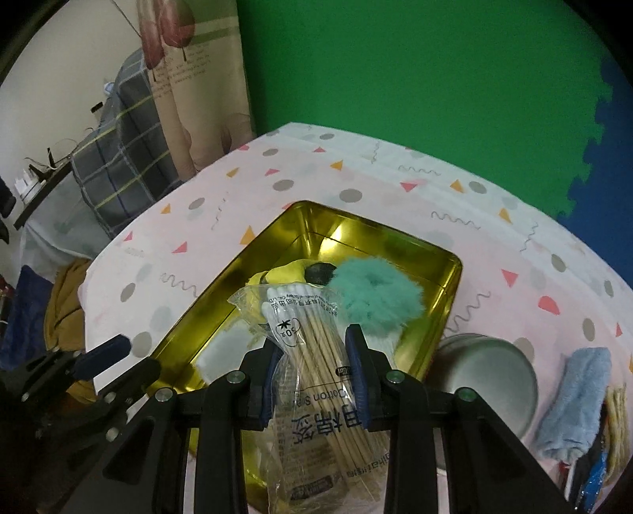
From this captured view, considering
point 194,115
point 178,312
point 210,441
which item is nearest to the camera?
point 210,441

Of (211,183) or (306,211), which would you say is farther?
(211,183)

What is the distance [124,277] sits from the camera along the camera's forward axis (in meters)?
0.28

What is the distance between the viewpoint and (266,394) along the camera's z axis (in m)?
0.07

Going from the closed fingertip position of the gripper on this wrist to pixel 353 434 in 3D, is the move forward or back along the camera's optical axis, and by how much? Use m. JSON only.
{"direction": "back", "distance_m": 0.049}

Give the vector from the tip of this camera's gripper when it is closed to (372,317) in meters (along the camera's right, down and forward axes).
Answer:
(0.038, -0.003, 0.030)

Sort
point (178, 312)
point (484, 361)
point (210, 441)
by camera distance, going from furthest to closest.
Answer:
point (178, 312), point (484, 361), point (210, 441)

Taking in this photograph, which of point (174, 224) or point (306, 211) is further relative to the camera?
point (174, 224)

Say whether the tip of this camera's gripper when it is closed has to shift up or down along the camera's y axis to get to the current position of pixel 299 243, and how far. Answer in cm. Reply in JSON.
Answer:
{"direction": "up", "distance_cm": 6.3}

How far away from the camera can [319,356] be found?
0.10 meters

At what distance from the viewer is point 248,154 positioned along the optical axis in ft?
1.47

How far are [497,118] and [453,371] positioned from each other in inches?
14.31

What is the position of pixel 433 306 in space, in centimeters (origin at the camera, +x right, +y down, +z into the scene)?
(10.9, 3.6, 20.4)

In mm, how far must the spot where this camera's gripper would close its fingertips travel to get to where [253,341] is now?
77

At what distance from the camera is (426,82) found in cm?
28.4

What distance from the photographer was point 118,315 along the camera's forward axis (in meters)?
0.24

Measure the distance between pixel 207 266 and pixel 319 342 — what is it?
21.1cm

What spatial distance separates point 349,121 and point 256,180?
24.8 centimetres

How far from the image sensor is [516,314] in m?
0.18

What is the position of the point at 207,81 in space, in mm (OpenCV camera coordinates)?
(-240, -417, 388)

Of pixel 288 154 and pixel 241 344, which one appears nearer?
pixel 241 344

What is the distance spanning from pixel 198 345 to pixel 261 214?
0.19m

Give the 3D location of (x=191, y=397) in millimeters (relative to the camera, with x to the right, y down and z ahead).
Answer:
(-44, 46, 69)

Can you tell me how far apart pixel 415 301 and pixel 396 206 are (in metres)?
0.17

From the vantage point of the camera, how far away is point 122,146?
489 millimetres

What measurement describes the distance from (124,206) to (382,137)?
0.78 m

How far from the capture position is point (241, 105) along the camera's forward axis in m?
0.52
